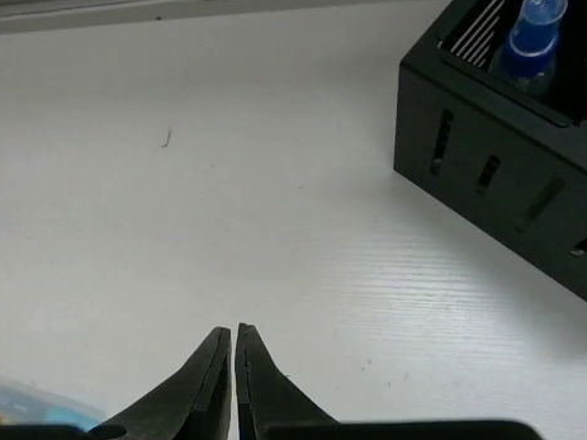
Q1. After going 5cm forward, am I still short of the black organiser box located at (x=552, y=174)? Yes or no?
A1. Yes.

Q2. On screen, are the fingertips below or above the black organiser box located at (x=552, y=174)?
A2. Below.

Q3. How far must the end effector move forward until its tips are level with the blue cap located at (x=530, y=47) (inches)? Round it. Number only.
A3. 6

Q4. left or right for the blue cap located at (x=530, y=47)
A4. right

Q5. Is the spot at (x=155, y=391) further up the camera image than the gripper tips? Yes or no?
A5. No.

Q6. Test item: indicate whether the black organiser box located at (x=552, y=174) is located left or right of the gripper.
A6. right

